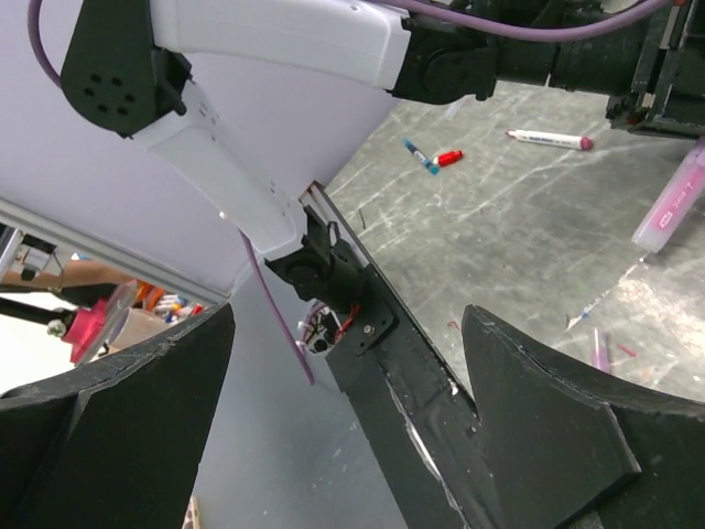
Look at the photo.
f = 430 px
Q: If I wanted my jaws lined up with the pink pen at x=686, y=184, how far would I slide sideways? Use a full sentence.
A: I need to move sideways to line up with the pink pen at x=686, y=184, and the move is 10.5 in to the right.
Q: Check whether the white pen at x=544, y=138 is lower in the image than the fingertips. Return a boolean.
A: False.
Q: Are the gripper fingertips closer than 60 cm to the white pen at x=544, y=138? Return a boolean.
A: true
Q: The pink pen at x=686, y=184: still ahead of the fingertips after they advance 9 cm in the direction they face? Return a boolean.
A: true
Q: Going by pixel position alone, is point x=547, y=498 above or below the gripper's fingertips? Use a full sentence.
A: In the photo, point x=547, y=498 is below the gripper's fingertips.
